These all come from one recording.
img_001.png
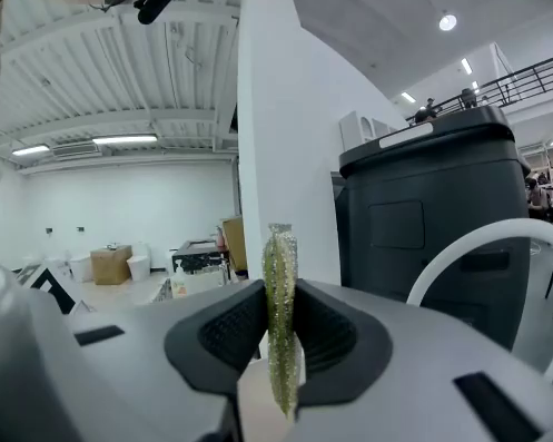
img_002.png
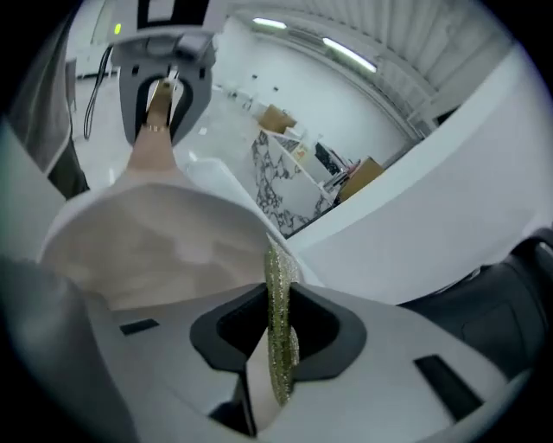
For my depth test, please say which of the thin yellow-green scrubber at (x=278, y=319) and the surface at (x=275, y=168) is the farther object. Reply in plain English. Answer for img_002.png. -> Seen from the camera, of the thin yellow-green scrubber at (x=278, y=319) and the surface at (x=275, y=168) the further one is the surface at (x=275, y=168).
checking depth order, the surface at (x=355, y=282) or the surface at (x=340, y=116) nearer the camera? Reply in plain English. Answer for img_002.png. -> Of the surface at (x=355, y=282) and the surface at (x=340, y=116), nearest the camera position is the surface at (x=355, y=282).
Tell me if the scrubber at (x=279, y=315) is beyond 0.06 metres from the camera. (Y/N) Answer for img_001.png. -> Y
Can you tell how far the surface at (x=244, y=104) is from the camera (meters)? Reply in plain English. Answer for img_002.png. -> The estimated depth of the surface at (x=244, y=104) from the camera is 3.38 metres.
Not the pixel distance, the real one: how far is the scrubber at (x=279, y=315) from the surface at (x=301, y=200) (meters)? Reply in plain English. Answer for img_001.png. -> As the crow flies, the scrubber at (x=279, y=315) to the surface at (x=301, y=200) is 0.37 metres.
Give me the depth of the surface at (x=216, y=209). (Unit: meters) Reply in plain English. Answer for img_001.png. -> Looking through the camera, the surface at (x=216, y=209) is about 3.83 metres away.
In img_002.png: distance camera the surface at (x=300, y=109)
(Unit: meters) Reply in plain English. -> The surface at (x=300, y=109) appears at a camera distance of 3.15 metres.
